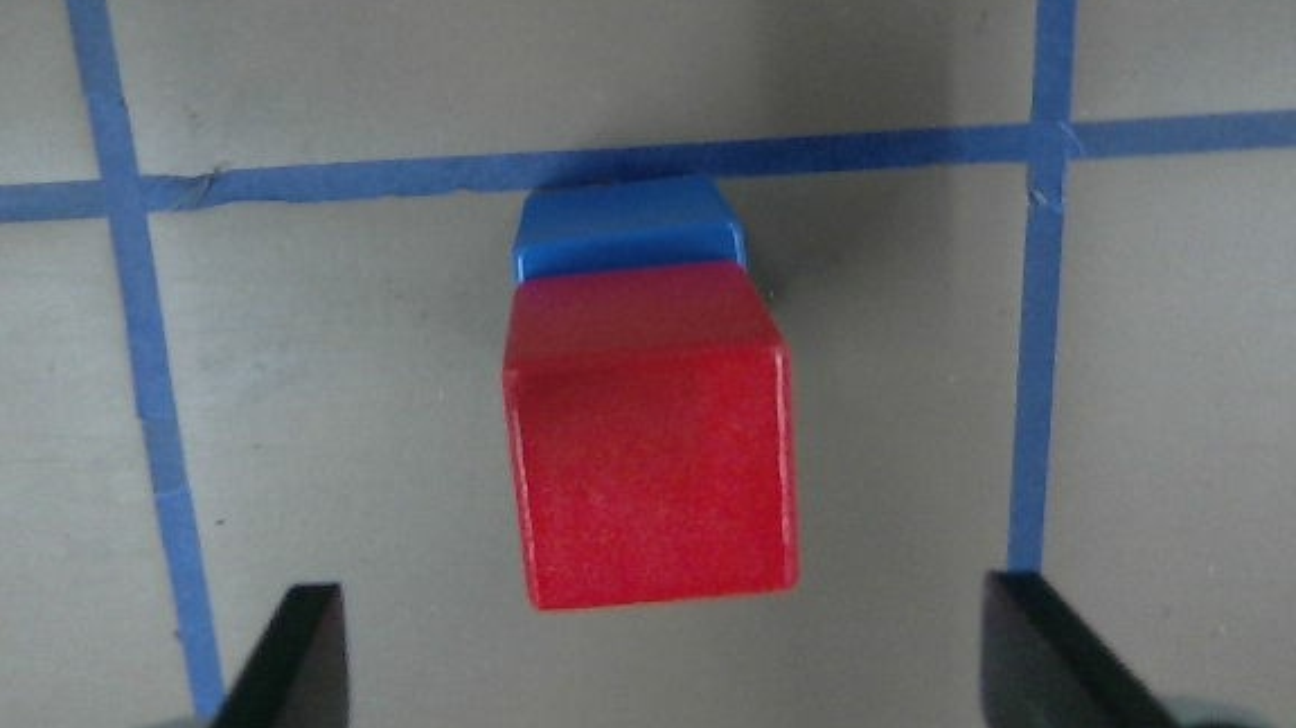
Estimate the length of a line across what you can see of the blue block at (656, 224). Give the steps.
Physical size: about 4.8 cm
Edge pixels: (517, 235), (735, 219)
Size in the image = sqrt((735 - 517)^2 + (235 - 219)^2) = 219 px
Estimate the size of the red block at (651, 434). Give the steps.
Physical size: about 6.4 cm
Edge pixels: (638, 271), (665, 597)
Size in the image = sqrt((665 - 638)^2 + (597 - 271)^2) = 327 px
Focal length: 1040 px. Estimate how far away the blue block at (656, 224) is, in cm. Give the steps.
Distance = focal length * physical size / size in the image = 1040 * 4.8 / 219 = 22.8 cm
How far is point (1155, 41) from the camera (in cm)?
26.1
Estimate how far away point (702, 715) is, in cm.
30.9
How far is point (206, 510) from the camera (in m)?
0.290
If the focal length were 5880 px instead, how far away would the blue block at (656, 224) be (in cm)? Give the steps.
Distance = focal length * physical size / size in the image = 5880 * 4.8 / 219 = 128.9 cm
